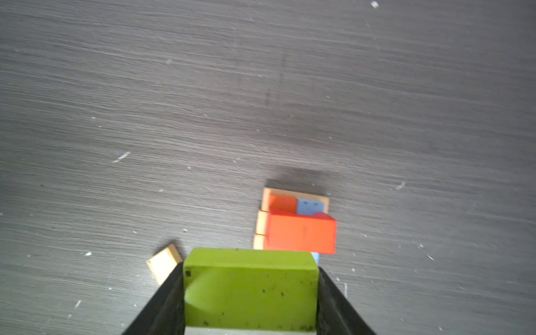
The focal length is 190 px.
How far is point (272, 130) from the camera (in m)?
0.225
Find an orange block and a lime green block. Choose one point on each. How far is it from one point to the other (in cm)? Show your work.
Orange block: pixel (298, 233), depth ≈ 16.7 cm
Lime green block: pixel (246, 289), depth ≈ 8.0 cm
Offset in the image plane ≈ 4.1 cm
Depth offset = 16.7 - 8.0 = 8.7 cm
Straight-line distance = √(offset in the image plane² + depth offset²) = √(4.1² + 8.7²) = 9.6 cm
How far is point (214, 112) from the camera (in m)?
0.226
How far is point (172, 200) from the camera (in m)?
0.227
